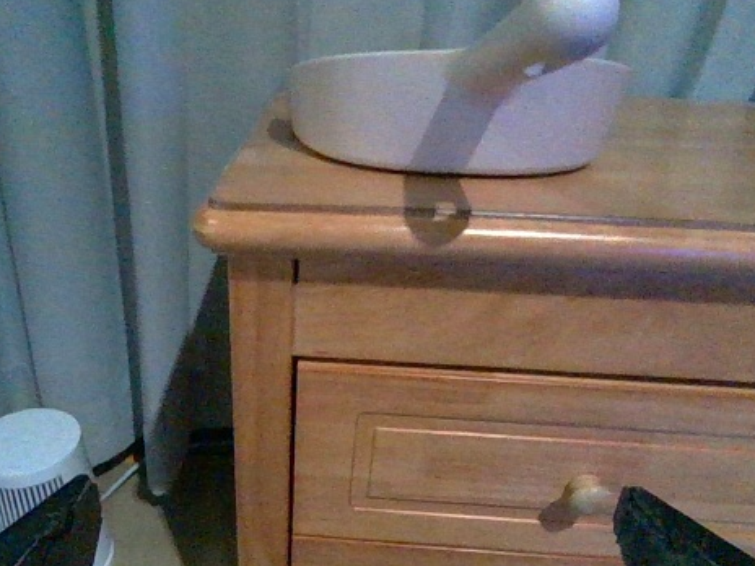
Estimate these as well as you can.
- to reach the dustpan located at column 462, row 109 the gripper should move how much each direction in its frame
[meters] Reply in plain English.
- Should be 0.078 meters to the right, 0.017 meters up and 0.287 meters forward.
- How far ahead along the tool axis is the nightstand located at column 267, row 456 from the TCP, in meters? Reply in plain English.
- Something like 0.244 meters.
- Could you tell me how far to the left or right the nightstand located at column 267, row 456 is from the fingers, in meters? Reply in plain English.
- Just about 0.028 meters to the left.
